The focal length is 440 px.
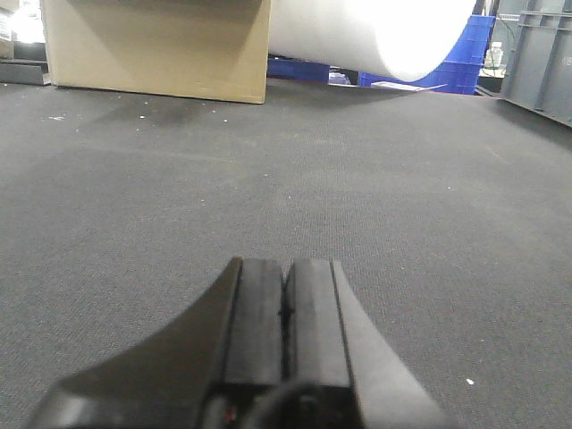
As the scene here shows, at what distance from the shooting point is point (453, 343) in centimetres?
30.9

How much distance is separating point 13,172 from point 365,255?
16.42 inches

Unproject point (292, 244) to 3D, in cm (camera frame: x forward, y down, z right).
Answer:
(41.3, 4.6, 1.6)

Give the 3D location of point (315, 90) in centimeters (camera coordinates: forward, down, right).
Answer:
(116.2, -27.5, 10.5)

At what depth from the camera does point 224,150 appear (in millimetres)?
659

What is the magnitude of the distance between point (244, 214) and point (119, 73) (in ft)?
2.08

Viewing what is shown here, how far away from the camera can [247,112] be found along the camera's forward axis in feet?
2.94

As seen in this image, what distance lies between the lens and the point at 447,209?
1.716 ft

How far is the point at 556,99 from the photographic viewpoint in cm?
98.7

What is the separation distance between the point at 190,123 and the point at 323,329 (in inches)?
28.72

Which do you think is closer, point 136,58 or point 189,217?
point 189,217

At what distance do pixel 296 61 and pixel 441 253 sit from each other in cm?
97.8

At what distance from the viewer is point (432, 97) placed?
1.18 m

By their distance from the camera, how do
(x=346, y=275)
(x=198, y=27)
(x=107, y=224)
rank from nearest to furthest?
(x=346, y=275), (x=107, y=224), (x=198, y=27)

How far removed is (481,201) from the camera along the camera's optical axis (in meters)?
0.55

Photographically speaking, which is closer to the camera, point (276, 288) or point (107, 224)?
point (276, 288)

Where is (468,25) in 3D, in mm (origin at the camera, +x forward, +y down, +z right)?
(1256, -479, 546)

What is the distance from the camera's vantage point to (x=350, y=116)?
3.027ft

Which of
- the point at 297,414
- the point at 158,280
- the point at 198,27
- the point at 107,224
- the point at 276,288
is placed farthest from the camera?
the point at 198,27

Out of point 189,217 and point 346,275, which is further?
point 189,217

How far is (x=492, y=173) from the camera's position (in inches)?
26.01

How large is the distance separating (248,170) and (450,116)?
602 millimetres
